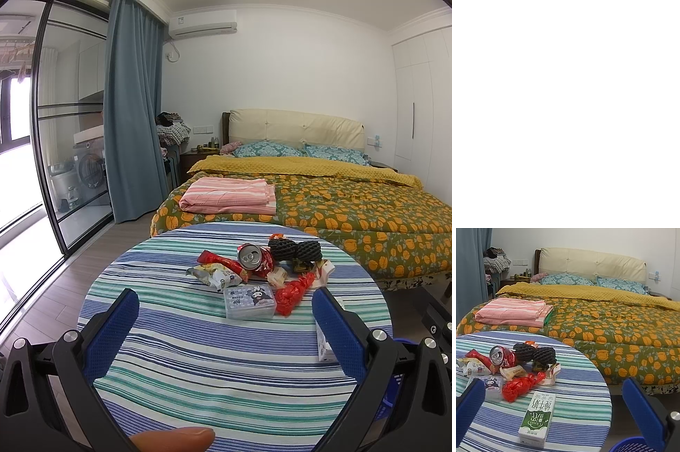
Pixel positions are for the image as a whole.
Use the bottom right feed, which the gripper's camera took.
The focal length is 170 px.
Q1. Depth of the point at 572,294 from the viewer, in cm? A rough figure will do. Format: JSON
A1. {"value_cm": 131}

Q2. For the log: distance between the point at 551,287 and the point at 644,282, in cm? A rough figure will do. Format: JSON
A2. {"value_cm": 173}

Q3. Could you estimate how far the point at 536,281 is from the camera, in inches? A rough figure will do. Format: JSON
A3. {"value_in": 86}

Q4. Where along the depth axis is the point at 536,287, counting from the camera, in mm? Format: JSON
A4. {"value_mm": 1310}

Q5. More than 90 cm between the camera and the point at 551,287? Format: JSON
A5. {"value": true}

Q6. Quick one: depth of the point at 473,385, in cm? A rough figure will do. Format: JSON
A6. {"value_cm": 9}

